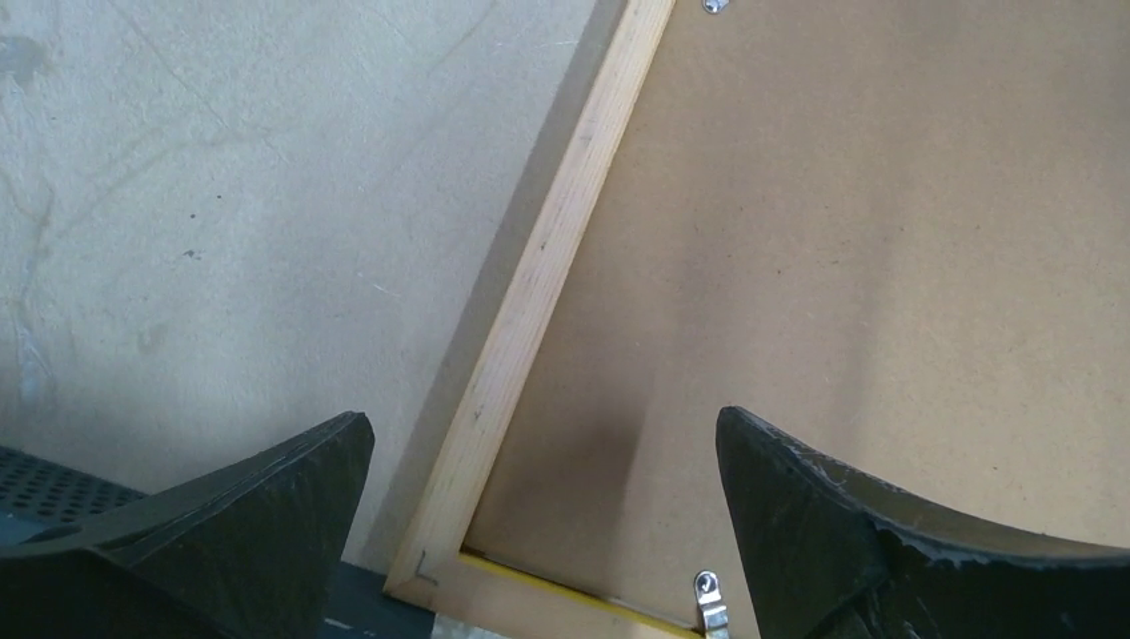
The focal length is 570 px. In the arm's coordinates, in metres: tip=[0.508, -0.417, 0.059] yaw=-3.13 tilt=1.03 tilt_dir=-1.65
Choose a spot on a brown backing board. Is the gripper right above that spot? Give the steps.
Brown backing board: pixel (849, 272)
Going straight down, the gripper lands at: (532, 424)
Gap right in the picture ≈ 0.115 m
Gap up in the picture ≈ 0.055 m
Picture right, in the arm's axes = (cos(yaw), sin(yaw)) = (cos(-3.13), sin(-3.13)) = (-1.000, -0.012)
Picture up, in the arm's axes = (-sin(yaw), cos(yaw)) = (0.012, -1.000)
Move = gap right × picture right + gap up × picture up = 0.115 × (-1.000, -0.012) + 0.055 × (0.012, -1.000) = (-0.114, -0.056) m
New position = tip + move = (0.508, -0.417) + (-0.114, -0.056) = (0.394, -0.473) m
Length of the move = √((-0.114)² + (-0.056)²) = 0.127 m
Lined up (within 0.02 m)? 0.127 ≥ 0.02, so no
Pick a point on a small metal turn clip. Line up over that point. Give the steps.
Small metal turn clip: pixel (708, 591)
Going straight down, the gripper lands at: (532, 424)
Gap right in the picture ≈ 0.057 m
Gap up in the picture ≈ -0.053 m
Picture right, in the arm's axes = (cos(yaw), sin(yaw)) = (cos(-3.13), sin(-3.13)) = (-1.000, -0.012)
Picture up, in the arm's axes = (-sin(yaw), cos(yaw)) = (0.012, -1.000)
Move = gap right × picture right + gap up × picture up = 0.057 × (-1.000, -0.012) + (-0.053) × (0.012, -1.000) = (-0.058, 0.052) m
New position = tip + move = (0.508, -0.417) + (-0.058, 0.052) = (0.450, -0.365) m
Length of the move = √((-0.058)² + 0.052²) = 0.078 m
Already lined up (within 0.02 m)? 0.078 ≥ 0.02, so no
